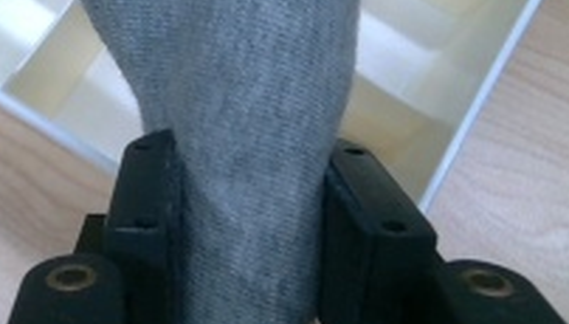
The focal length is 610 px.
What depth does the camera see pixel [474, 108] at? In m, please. 0.162 m.
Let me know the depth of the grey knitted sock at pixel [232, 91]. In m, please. 0.085 m.
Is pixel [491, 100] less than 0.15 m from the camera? No.
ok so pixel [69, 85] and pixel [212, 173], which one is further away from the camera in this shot Pixel [69, 85].
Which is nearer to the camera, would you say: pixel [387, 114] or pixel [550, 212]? Pixel [387, 114].
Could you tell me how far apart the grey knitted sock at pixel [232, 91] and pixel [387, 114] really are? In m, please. 0.124 m.
